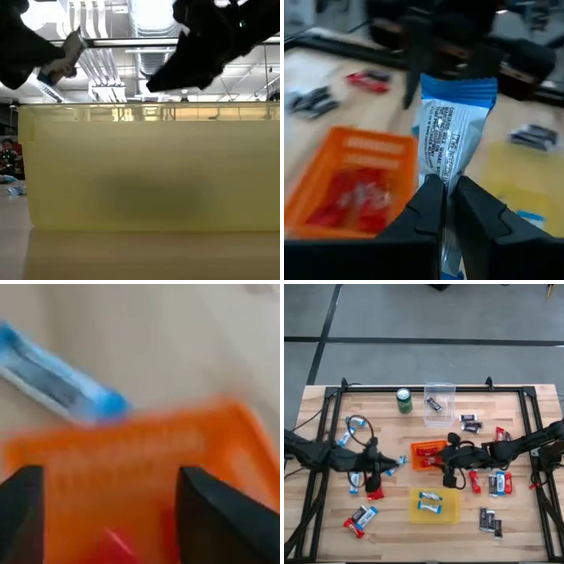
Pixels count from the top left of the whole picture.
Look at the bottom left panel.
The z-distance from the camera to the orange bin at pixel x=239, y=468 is 24.7 centimetres.
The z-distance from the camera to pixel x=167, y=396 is 31.7 centimetres.
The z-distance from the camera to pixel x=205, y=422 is 24.4 centimetres.
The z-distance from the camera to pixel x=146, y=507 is 26.4 centimetres.
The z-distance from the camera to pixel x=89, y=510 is 25.5 centimetres.
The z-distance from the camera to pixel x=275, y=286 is 40.3 centimetres.
